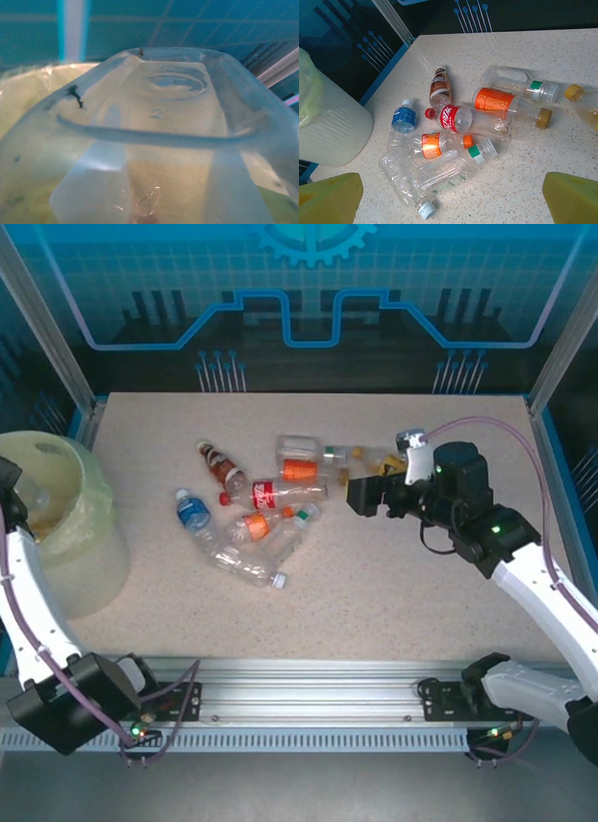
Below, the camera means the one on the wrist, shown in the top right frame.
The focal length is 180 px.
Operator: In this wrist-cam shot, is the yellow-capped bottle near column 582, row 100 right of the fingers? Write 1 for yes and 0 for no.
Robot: 1
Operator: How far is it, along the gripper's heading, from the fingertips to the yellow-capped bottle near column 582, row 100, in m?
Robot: about 0.231 m
